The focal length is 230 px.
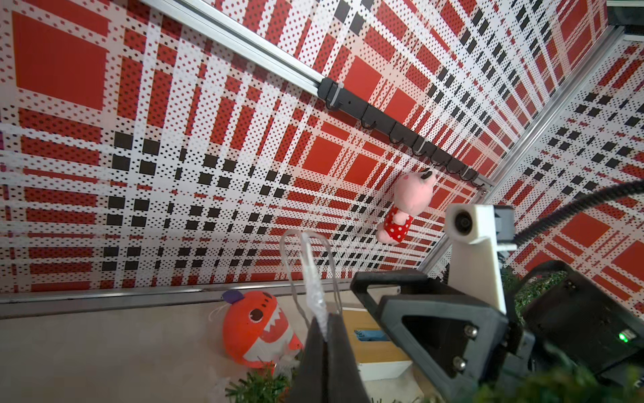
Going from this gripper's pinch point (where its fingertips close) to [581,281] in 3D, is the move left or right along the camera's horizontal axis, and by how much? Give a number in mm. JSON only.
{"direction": "right", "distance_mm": 206}

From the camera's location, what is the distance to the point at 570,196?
2.176ft

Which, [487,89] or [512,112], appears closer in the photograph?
[487,89]

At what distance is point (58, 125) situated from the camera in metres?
0.275

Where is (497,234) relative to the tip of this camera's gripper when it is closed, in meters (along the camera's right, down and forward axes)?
(0.137, -0.024, 0.086)

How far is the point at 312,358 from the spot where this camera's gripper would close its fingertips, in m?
0.028

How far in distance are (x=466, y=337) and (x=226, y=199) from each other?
0.410 metres

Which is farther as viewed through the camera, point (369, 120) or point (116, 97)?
point (369, 120)

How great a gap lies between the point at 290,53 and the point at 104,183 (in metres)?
0.326

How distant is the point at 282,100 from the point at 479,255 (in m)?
0.332

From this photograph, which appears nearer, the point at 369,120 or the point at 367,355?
the point at 369,120

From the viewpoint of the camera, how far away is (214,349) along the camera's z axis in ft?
1.329

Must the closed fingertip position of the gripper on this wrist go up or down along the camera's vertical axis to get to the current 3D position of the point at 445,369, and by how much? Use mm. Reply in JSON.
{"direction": "down", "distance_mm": 58}

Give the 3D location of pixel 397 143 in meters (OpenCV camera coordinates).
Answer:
(0.172, -0.122, 0.536)

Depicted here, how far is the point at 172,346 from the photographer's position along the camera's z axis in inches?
14.96

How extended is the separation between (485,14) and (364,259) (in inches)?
25.99

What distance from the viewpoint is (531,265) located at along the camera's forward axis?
0.707 metres

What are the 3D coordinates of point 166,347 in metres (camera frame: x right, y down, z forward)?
(-0.264, 0.231, 0.376)

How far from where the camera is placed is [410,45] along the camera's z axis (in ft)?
1.334

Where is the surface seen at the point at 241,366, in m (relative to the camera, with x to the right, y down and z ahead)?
(-0.150, 0.279, 0.404)

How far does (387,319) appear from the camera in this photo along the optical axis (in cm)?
14.5

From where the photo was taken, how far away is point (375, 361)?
47.1 cm

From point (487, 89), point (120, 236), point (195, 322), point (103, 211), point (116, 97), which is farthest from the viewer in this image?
point (487, 89)

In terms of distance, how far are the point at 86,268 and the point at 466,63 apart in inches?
32.01

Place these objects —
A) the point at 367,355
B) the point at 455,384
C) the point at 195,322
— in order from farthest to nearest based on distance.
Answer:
the point at 367,355 → the point at 195,322 → the point at 455,384

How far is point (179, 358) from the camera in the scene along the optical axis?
1.222 feet

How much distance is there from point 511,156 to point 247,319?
916 millimetres
